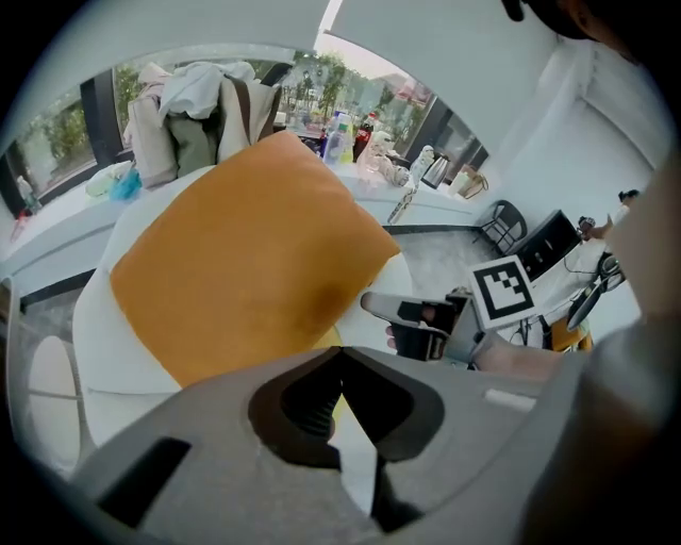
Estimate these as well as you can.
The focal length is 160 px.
Question: Depth estimate for the orange square pillow near (245,265), please. [m]
Answer: Approximately 0.230 meters.

Question: Depth estimate for the spot at pixel (317,284), please. [m]
Answer: Approximately 0.266 meters.

Question: Depth estimate for the spot at pixel (378,344), please. [m]
Answer: Approximately 0.347 meters.

